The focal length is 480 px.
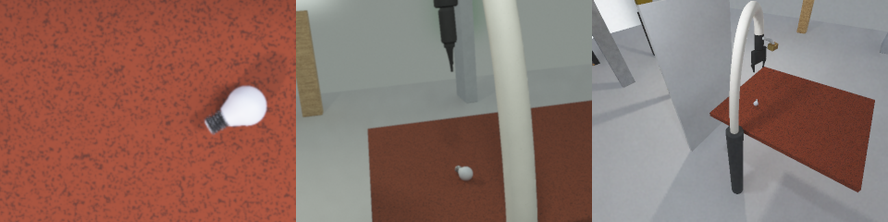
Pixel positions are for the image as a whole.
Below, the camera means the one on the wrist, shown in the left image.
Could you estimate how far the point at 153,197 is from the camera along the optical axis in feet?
1.214

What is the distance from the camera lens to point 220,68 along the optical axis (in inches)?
13.63

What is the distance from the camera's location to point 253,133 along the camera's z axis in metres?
0.351

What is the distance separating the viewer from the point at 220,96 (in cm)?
35.0

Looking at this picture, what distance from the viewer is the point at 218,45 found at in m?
0.343

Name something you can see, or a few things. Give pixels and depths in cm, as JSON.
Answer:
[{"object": "bulb", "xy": [238, 110], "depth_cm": 32.3}]

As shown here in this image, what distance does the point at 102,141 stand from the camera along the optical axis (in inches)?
14.49
